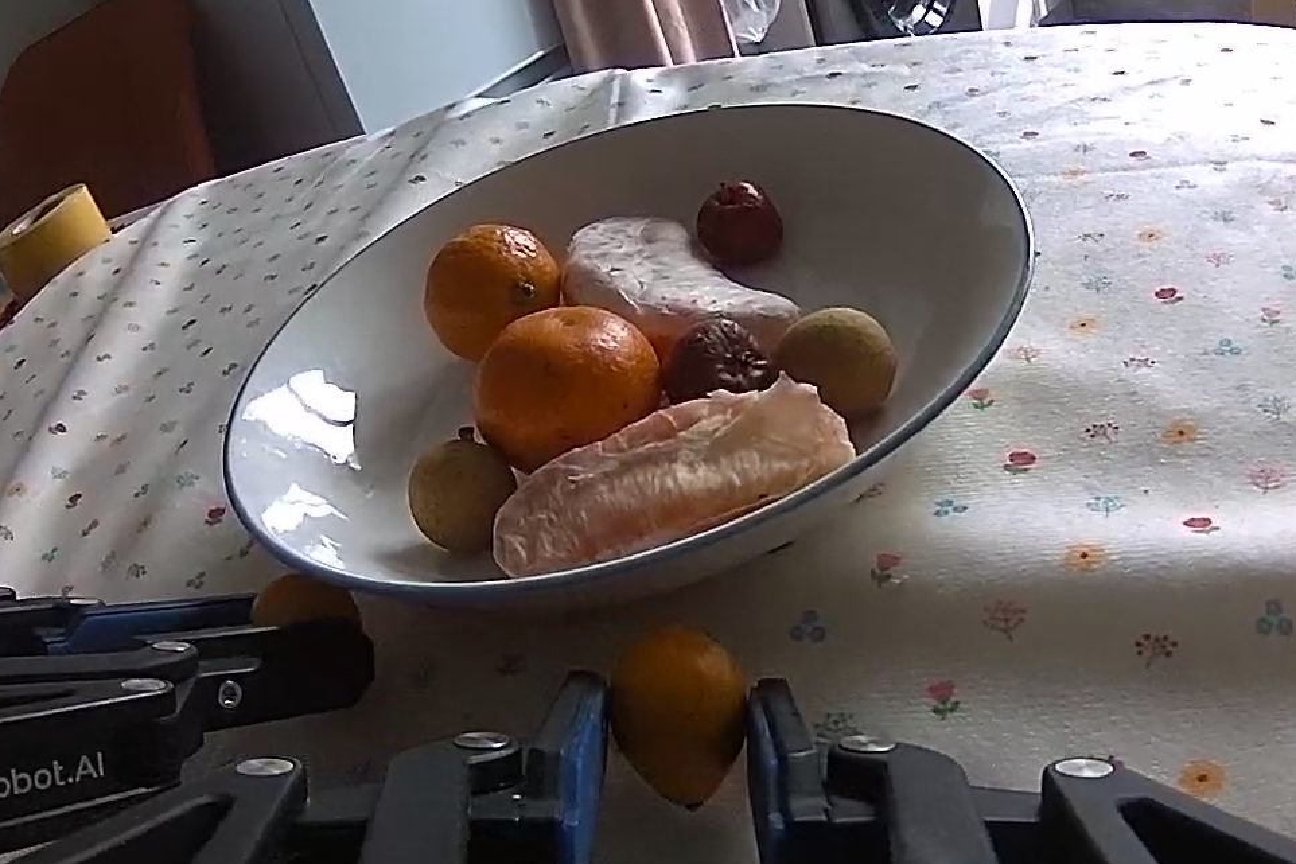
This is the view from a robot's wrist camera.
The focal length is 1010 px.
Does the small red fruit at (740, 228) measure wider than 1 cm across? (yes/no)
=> yes
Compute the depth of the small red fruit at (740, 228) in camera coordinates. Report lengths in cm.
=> roughly 29.0 cm
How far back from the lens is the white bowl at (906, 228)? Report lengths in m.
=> roughly 0.259 m
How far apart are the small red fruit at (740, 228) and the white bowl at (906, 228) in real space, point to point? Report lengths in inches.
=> roughly 2.1 in
